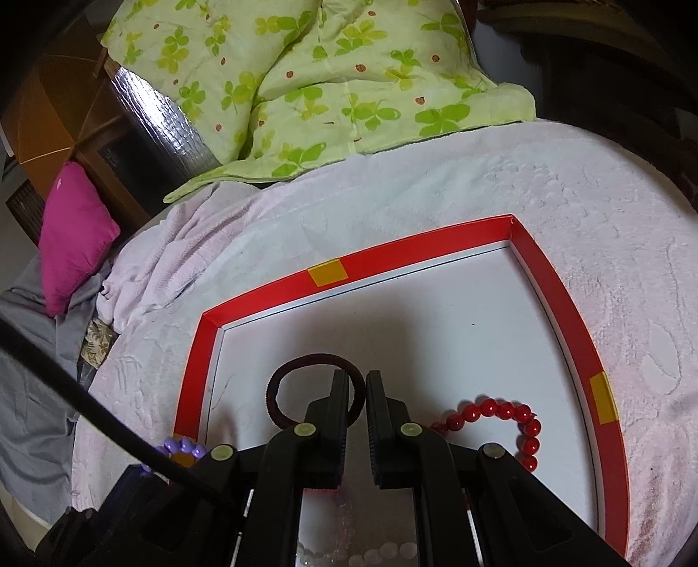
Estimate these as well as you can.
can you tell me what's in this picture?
a black gripper reaches over a shallow white box with red sides that has beaded bracelets and a dark round band in it, set on a pale cloth with a green patterned fabric behind.
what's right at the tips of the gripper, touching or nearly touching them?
a dark brown round band
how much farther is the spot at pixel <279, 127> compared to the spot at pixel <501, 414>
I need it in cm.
37.2 cm
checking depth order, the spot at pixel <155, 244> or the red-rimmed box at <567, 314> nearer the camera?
the red-rimmed box at <567, 314>
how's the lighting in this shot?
a bit dim, with dark corners
